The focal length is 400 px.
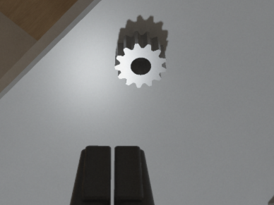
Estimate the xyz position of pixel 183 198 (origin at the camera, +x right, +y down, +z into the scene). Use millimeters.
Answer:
(31, 65, 268)

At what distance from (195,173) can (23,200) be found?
0.12m

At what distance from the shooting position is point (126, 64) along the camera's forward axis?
18.8 cm

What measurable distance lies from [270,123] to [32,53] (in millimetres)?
140

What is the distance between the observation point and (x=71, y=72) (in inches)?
8.09

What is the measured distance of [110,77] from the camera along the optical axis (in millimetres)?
208

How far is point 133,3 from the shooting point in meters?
0.18

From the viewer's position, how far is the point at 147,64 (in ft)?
0.65

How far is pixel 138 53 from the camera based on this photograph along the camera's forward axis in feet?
0.61

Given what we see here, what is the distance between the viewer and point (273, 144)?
9.43 inches

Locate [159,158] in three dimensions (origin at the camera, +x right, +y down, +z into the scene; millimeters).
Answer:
(14, 34, 244)

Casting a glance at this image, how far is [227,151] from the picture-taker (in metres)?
0.24

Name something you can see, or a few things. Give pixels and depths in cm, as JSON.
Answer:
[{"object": "gear", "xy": [140, 68], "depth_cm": 19.7}]
